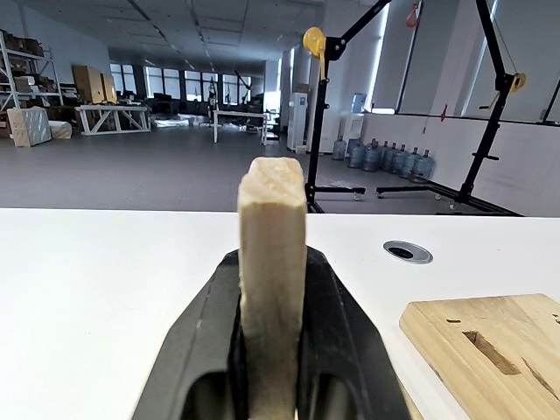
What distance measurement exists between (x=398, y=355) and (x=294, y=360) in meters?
0.153

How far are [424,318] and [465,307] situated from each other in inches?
1.42

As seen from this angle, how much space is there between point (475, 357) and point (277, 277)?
16.4cm

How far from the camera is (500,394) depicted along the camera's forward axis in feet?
0.437

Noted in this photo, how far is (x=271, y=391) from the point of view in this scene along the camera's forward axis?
63mm

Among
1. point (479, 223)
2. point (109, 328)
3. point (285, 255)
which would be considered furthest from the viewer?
point (479, 223)

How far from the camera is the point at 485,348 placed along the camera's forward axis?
6.40 inches

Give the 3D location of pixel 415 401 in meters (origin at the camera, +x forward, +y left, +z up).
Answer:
(0.153, -0.078, -0.099)

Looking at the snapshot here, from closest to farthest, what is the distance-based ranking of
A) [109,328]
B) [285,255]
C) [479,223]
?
[285,255] → [109,328] → [479,223]

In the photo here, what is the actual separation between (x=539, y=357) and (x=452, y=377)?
0.171 feet

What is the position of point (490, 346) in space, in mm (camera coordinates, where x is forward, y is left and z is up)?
(161, -128, -71)

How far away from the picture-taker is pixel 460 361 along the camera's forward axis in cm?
15.2

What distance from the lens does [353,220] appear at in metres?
0.401

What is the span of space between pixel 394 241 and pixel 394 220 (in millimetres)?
78

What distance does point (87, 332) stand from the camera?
185 mm

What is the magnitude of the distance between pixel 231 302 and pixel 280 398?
26mm

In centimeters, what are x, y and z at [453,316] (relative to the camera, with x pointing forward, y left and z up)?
(18.4, -12.0, -6.0)

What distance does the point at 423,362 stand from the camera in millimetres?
177

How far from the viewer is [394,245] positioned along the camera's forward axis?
13.30 inches

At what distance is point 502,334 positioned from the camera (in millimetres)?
168

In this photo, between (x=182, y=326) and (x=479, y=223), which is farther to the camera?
(x=479, y=223)

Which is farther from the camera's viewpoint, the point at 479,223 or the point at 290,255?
the point at 479,223

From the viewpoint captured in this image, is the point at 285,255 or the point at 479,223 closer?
the point at 285,255
